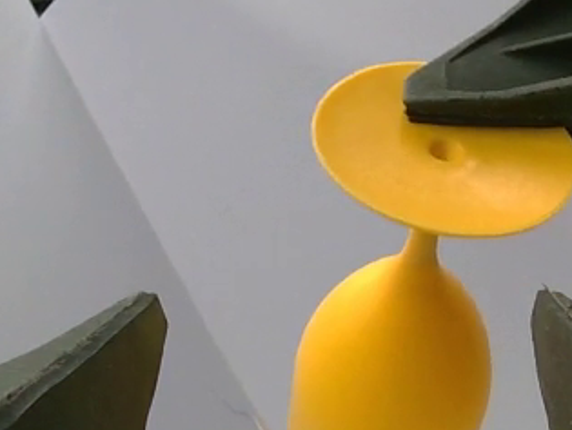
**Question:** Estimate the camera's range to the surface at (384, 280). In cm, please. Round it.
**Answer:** Depth: 23 cm.

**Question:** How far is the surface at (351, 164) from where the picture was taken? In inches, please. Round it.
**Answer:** It's about 7 in away.

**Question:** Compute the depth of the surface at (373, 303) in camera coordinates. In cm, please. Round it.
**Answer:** It's roughly 23 cm from the lens.

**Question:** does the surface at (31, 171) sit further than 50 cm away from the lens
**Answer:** Yep

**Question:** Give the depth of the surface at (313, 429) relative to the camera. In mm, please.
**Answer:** It's roughly 262 mm from the lens.

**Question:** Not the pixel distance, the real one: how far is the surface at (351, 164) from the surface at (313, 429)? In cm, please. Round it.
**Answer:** Looks like 12 cm.

